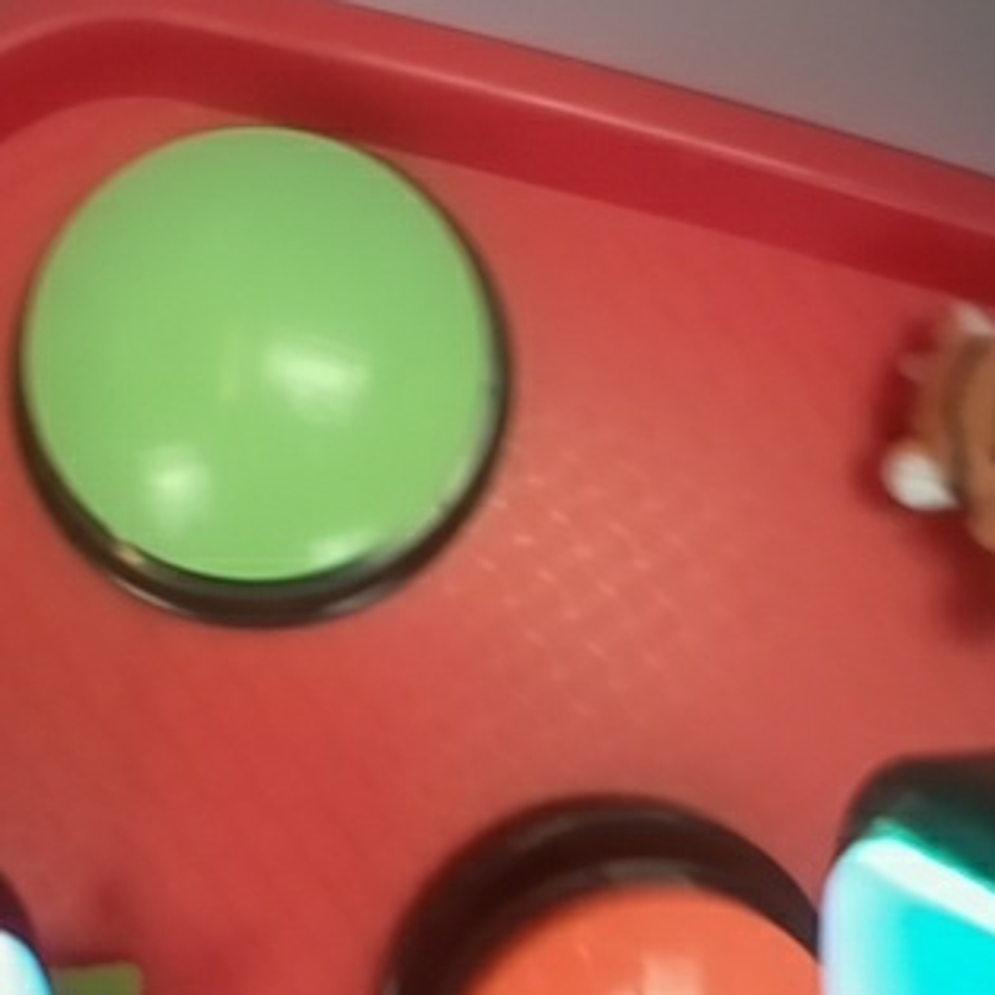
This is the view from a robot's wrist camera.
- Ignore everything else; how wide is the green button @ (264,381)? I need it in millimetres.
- About 72 mm
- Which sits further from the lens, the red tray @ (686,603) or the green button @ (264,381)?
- The red tray
